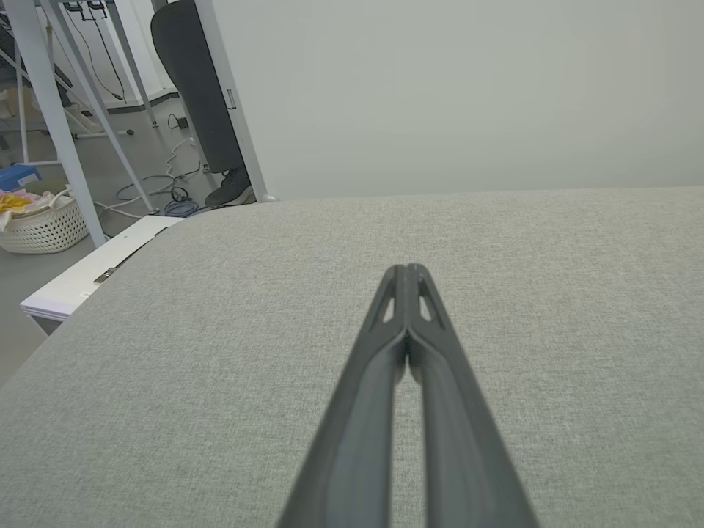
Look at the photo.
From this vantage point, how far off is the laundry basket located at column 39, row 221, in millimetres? 1172
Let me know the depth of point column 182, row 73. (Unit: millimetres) 1125
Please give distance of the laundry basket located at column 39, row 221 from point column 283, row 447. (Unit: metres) 1.348
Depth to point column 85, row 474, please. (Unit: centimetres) 23.0
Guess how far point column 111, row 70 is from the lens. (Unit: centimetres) 251.3
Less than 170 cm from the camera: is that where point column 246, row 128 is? Yep.
